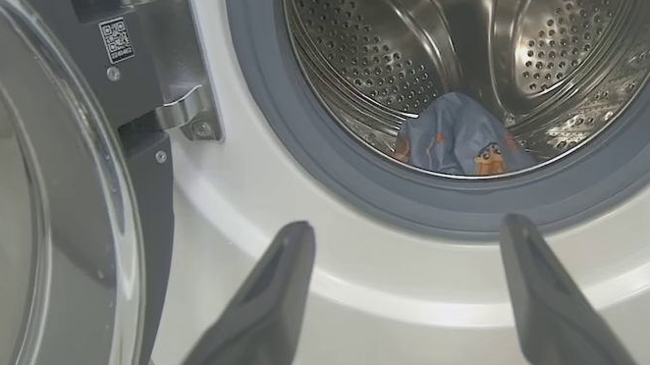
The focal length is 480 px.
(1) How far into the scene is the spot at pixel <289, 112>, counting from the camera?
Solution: Approximately 0.341 meters.
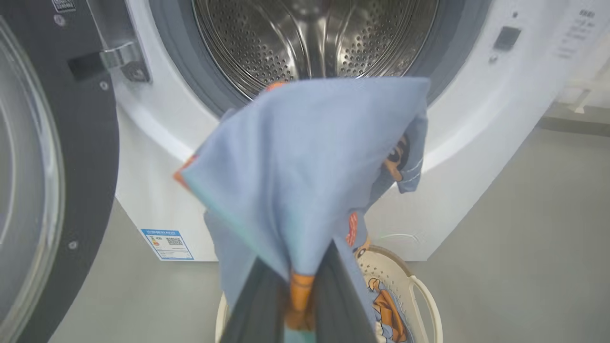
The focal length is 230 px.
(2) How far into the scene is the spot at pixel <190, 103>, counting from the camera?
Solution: Approximately 0.278 meters.
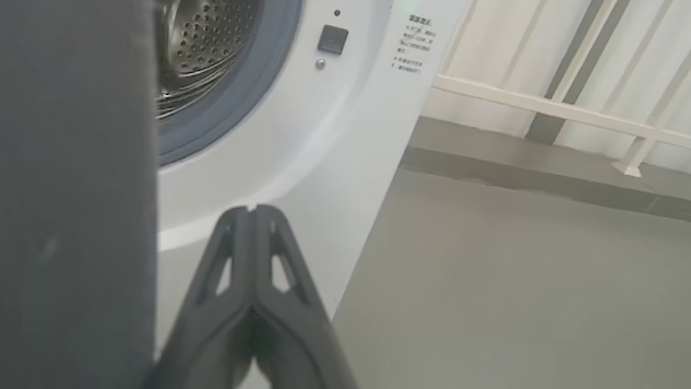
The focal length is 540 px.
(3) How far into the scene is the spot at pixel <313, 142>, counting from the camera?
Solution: Approximately 0.484 meters.
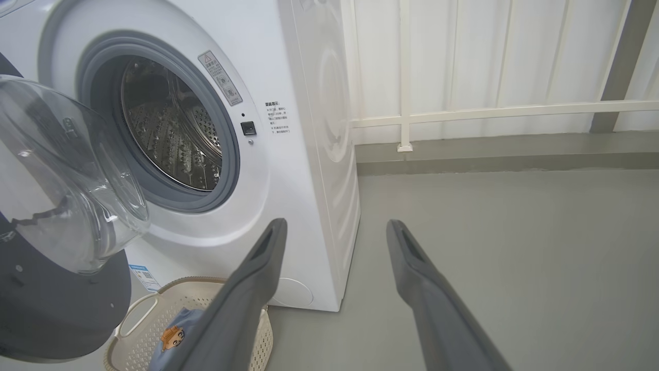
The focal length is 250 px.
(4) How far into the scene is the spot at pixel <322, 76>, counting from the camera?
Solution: Approximately 0.467 meters.
